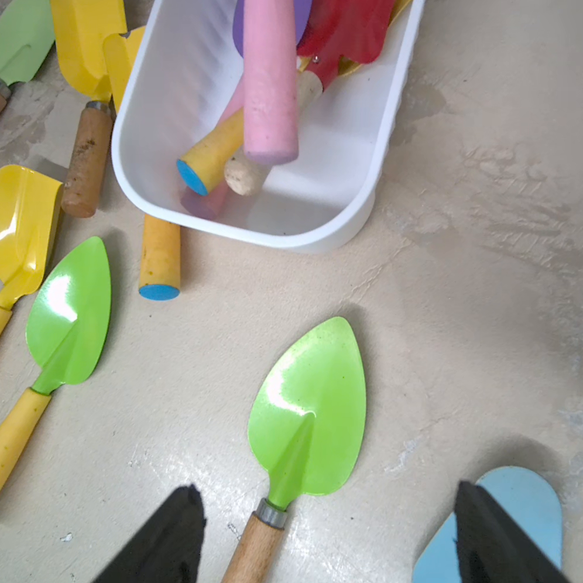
Please say if the box at (258, 237) is on the left or right of the tool.
left
How far ahead, along the approach direction, is the green wooden-handled shovel at (308, 403) from the gripper fingers, in inches? Digits only.
5.2
is the gripper right of the green wooden-handled shovel at (308, 403)
(yes/no)
Yes.
In the wrist camera, up or down from the end effector centerline, how far is the box at (258, 237), in inches?
0.6 up
After going 8 inches forward, am I still short of the box at (258, 237)? (yes/no)
No.
